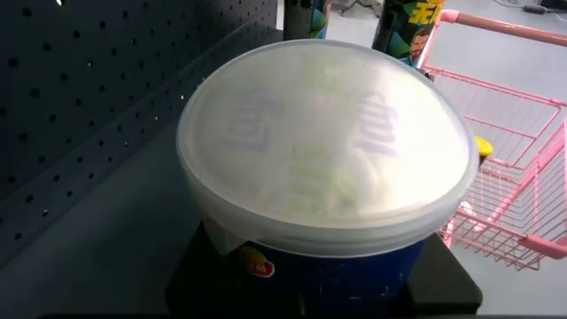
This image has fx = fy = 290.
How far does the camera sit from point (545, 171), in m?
The depth is 0.765 m.
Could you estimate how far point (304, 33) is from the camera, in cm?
It's about 40.5 cm away.
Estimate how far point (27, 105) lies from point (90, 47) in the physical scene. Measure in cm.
It's about 7.1 cm.
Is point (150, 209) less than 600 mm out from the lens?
Yep.
